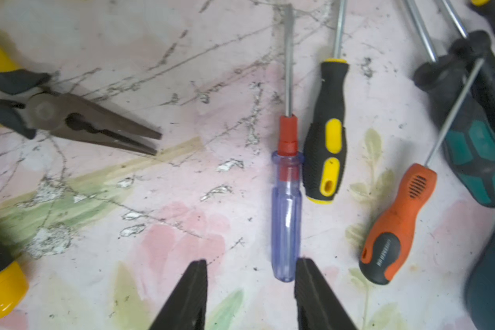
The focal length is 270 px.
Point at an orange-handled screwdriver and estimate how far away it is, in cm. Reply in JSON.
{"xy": [388, 241], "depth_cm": 18.0}
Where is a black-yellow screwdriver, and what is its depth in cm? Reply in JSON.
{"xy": [325, 148], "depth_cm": 15.9}
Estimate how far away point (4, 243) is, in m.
0.16
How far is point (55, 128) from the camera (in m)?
0.14
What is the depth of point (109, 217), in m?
0.17
